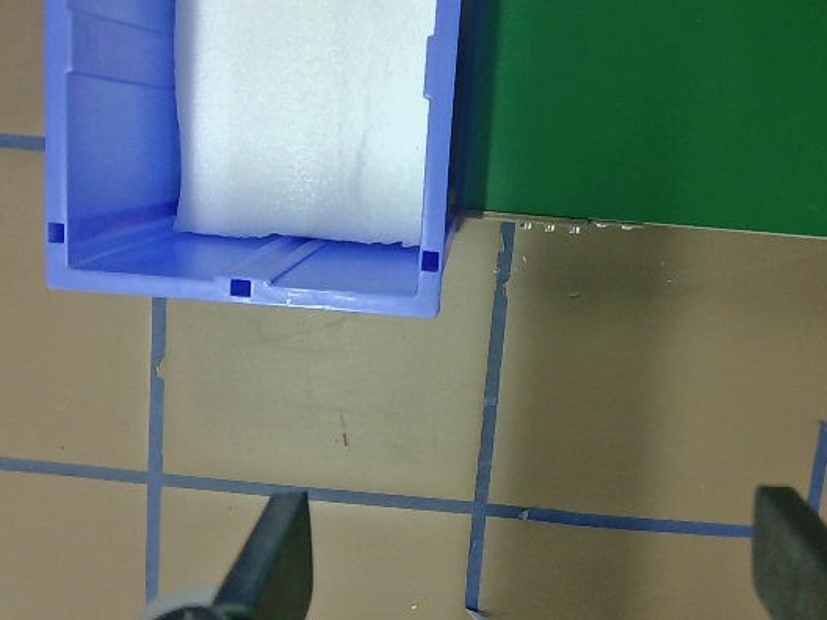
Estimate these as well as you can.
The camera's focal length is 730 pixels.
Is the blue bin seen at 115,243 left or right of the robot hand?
left

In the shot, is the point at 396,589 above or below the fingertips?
Below

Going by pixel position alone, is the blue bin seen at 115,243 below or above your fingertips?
Above

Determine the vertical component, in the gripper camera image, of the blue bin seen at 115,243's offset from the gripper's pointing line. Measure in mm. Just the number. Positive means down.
-31

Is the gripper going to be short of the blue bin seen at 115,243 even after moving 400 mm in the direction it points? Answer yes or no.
No

